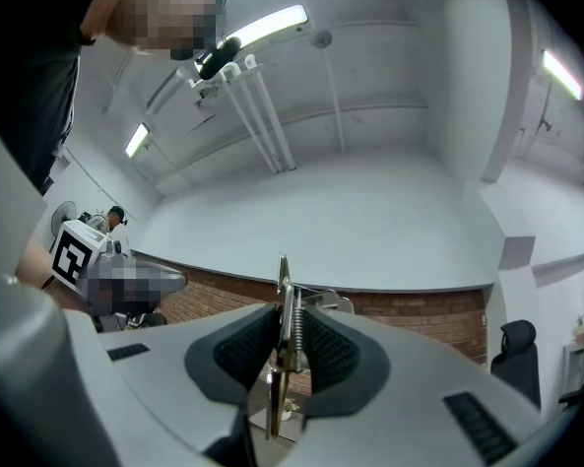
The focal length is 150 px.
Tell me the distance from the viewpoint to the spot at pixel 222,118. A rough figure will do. Depth: 170 centimetres.
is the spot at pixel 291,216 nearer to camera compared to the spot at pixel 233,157 yes
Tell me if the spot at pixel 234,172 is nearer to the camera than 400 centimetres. yes
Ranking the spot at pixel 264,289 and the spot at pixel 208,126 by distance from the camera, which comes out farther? I think the spot at pixel 208,126.
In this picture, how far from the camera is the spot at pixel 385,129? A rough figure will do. Its depth is about 134 centimetres.
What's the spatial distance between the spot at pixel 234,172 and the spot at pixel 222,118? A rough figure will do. Estimated: 87 centimetres.
